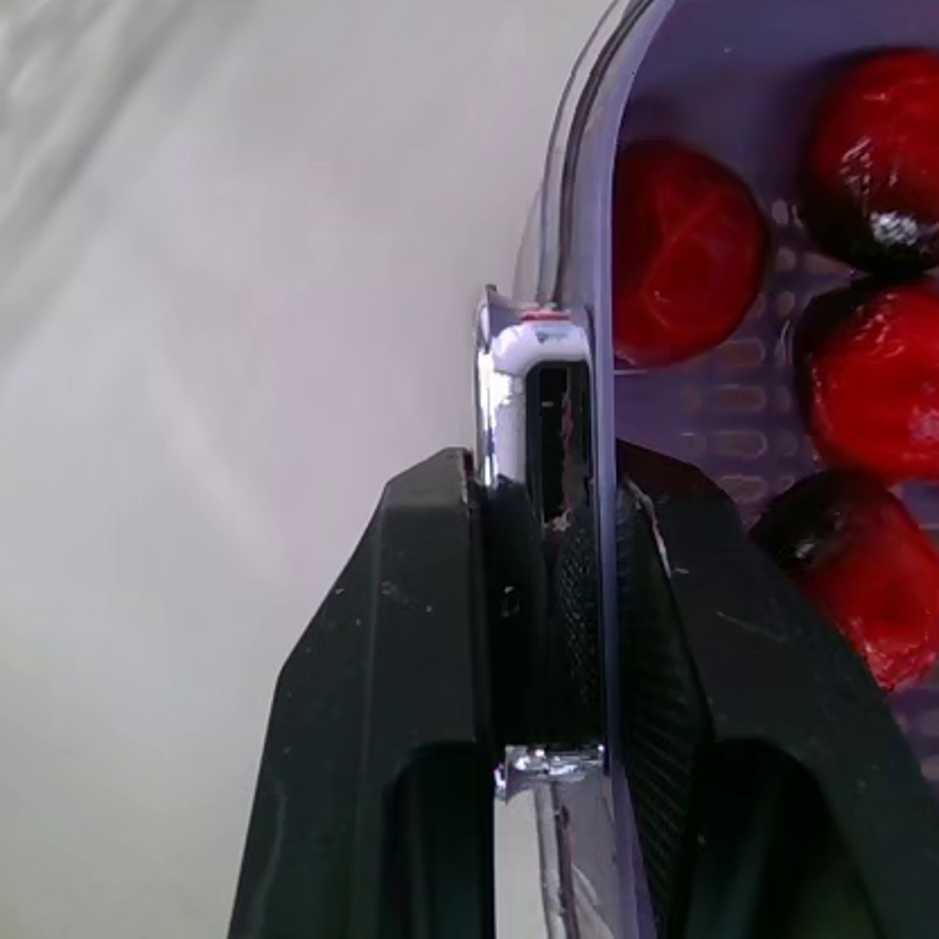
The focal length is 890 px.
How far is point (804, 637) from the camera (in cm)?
6.4
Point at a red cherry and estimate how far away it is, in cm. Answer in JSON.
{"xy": [691, 240], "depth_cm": 12.0}
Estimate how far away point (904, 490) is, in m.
0.145
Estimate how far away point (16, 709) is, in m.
0.164
